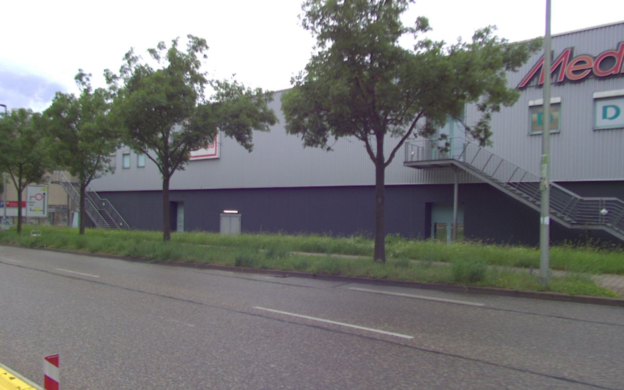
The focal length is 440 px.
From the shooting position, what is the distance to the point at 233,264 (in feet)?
46.2

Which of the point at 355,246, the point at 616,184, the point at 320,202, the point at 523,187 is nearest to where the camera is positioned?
the point at 355,246

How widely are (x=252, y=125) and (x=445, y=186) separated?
13.1 m

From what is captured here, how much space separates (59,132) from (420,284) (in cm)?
1906

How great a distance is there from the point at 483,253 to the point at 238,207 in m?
23.1

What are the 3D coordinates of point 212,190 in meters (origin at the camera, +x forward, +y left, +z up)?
(36.42, 8.25, 0.39)

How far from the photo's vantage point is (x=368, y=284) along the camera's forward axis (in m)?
11.4

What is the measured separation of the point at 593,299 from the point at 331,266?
230 inches

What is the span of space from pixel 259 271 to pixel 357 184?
16299mm

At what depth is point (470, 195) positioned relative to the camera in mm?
24855

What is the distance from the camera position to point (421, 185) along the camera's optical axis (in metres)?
26.3

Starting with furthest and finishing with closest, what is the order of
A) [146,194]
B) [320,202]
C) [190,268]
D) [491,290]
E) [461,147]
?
[146,194], [320,202], [461,147], [190,268], [491,290]

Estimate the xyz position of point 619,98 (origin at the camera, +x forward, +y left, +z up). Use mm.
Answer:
(21179, -13759, 4204)

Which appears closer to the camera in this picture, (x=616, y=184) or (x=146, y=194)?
(x=616, y=184)

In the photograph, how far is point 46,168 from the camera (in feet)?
91.9

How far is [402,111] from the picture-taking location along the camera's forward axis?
11588 millimetres

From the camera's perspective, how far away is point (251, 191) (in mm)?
34253

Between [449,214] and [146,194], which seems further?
[146,194]

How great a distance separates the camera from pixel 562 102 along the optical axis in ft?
73.3

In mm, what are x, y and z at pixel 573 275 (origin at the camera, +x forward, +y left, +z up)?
(10741, -6039, -1825)

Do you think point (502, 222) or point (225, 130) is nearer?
point (225, 130)

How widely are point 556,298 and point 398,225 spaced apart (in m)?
17.6

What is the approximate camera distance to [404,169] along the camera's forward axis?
26.9 meters
